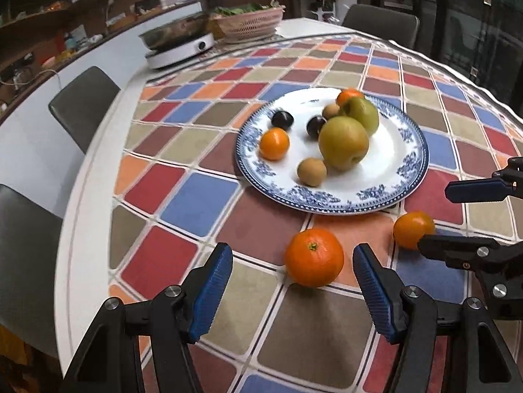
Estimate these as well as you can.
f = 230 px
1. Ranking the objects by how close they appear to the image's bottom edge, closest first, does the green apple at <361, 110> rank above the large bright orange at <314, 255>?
no
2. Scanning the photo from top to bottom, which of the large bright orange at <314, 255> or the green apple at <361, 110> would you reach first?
the green apple
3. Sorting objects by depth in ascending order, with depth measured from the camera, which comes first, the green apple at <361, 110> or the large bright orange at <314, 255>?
the large bright orange
